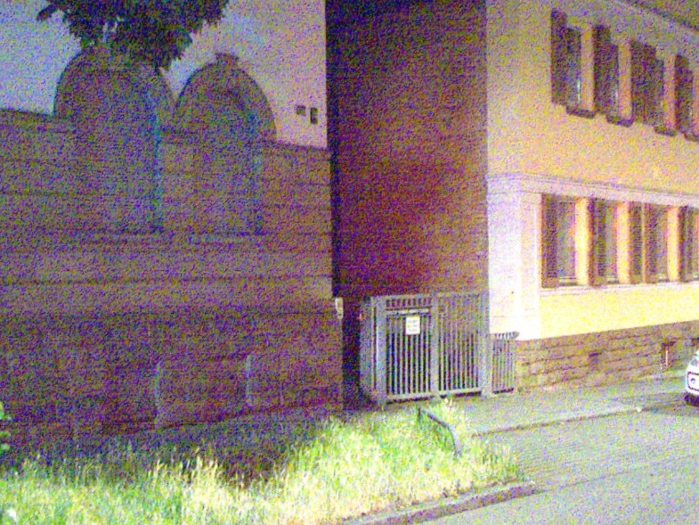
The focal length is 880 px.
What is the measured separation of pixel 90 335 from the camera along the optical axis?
28.3 ft

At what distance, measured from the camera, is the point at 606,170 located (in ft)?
57.9

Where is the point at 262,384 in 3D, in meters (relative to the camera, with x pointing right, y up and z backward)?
(-1.06, -1.41, -10.53)

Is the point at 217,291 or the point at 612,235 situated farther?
the point at 612,235

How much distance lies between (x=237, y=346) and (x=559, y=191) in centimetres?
788

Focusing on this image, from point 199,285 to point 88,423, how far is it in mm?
2049

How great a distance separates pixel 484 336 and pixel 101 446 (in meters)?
7.70

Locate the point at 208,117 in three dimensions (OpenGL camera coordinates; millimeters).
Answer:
(-1653, 1636, -10281)

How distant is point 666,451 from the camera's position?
406 inches

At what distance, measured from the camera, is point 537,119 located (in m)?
15.7

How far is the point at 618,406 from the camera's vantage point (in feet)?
45.1

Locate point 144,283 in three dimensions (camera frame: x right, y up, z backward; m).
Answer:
(-2.20, -0.21, -9.30)

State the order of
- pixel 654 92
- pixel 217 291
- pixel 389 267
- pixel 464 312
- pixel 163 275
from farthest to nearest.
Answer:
pixel 654 92 > pixel 389 267 > pixel 464 312 > pixel 217 291 > pixel 163 275

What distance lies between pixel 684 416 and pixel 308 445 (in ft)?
25.5

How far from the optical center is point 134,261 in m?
9.19

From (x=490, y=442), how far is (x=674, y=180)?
11.7 m

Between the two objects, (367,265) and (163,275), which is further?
(367,265)

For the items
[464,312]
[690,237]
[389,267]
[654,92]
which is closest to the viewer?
[464,312]

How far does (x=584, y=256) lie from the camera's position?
56.5 feet

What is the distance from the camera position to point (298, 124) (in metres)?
11.3

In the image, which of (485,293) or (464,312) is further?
(464,312)

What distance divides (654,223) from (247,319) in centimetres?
1137

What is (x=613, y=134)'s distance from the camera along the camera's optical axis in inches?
703
